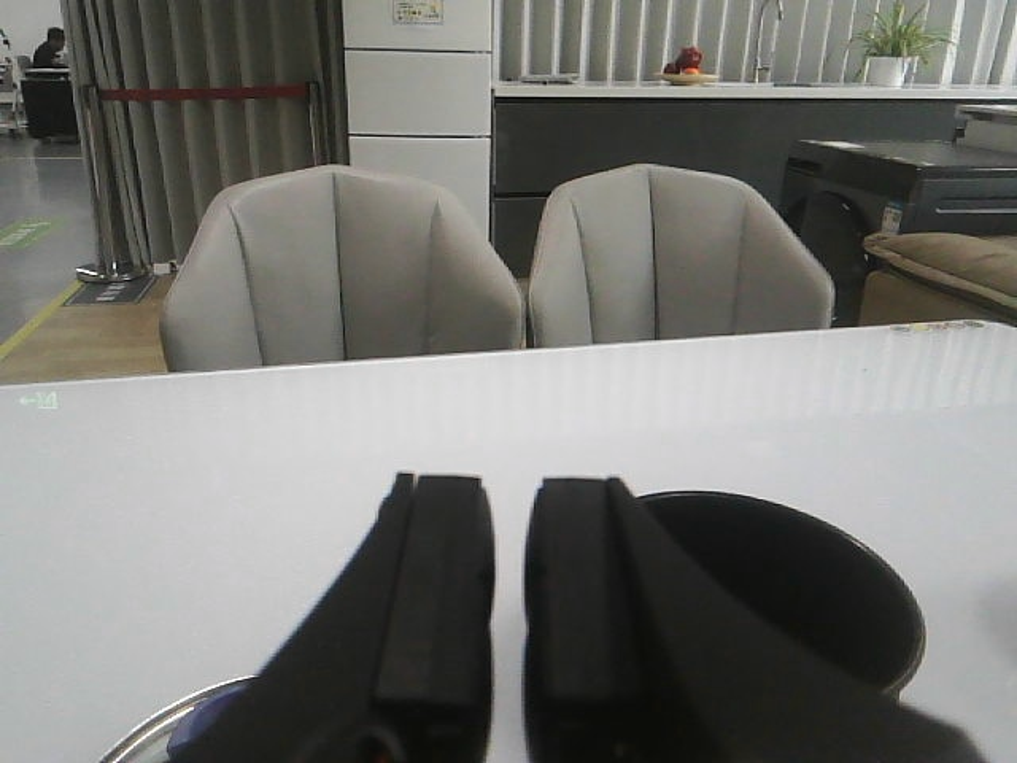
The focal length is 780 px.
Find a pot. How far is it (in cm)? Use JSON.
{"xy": [795, 587], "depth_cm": 43.8}
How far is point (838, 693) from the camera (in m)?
0.07
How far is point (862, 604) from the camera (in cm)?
40.2
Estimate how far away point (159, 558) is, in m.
0.55
